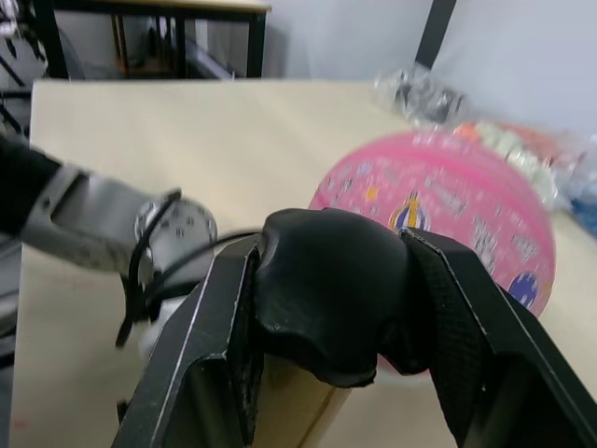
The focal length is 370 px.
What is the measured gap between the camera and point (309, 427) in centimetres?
9.9

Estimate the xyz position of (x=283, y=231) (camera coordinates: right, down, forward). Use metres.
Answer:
(-0.003, 0.002, 0.078)

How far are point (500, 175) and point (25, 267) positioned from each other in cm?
38.6

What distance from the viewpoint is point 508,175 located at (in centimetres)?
21.7

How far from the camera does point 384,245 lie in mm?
81

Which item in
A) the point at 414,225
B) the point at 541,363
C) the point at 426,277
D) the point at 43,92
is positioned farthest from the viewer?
the point at 43,92

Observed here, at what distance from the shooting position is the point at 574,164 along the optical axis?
0.547 metres

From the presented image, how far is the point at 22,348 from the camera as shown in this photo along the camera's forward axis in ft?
0.872

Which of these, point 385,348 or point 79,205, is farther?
point 79,205

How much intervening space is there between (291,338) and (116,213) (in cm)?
23.1

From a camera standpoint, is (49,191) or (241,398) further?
(49,191)

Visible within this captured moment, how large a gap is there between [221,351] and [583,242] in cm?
57.5

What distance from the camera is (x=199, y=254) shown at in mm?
223

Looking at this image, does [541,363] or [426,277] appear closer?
[541,363]

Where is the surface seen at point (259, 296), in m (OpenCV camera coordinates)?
(-0.007, 0.014, 0.068)

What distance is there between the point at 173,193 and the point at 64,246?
0.080 metres

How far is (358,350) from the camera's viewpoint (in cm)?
6.6

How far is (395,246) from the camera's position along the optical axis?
8.2 centimetres

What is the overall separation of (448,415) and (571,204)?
575mm

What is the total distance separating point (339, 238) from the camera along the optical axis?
0.078m

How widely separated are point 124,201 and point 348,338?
0.790 ft

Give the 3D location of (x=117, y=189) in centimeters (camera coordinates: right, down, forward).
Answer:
(-13.2, -2.3, 26.4)

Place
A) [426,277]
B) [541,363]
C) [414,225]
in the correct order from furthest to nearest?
[414,225] > [426,277] > [541,363]
